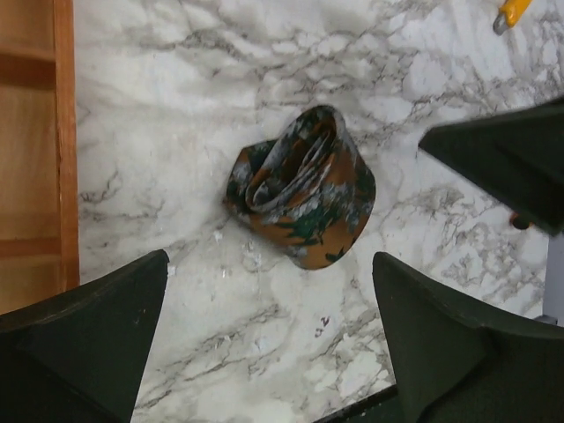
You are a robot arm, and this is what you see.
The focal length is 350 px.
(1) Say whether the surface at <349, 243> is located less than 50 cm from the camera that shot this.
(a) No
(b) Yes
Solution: b
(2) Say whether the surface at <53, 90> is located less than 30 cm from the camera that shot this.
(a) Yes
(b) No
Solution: a
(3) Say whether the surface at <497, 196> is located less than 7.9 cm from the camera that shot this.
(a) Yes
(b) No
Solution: b
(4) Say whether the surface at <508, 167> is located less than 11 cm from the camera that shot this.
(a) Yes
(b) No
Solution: b
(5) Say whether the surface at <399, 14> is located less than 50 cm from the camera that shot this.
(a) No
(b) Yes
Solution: b
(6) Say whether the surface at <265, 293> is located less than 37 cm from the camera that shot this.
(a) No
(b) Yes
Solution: b
